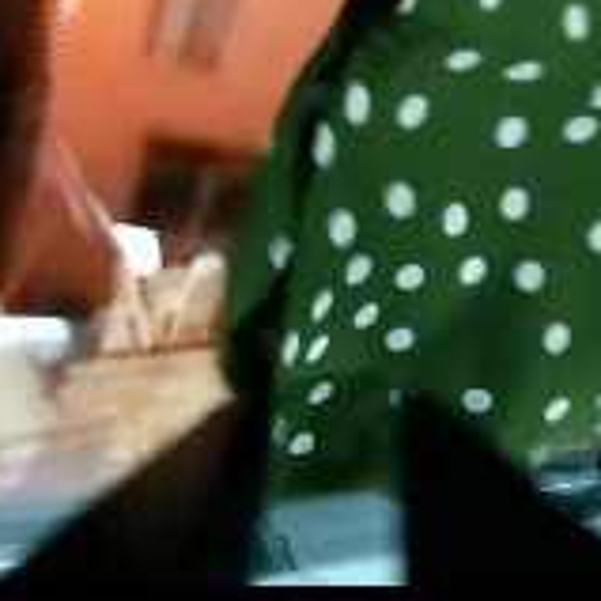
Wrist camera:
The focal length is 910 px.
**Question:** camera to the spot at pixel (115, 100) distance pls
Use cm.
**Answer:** 11.6 cm

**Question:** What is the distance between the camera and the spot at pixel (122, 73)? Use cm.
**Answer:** 11.4 cm

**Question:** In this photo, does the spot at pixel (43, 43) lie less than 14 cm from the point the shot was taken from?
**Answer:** Yes

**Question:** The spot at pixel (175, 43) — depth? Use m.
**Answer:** 0.114 m

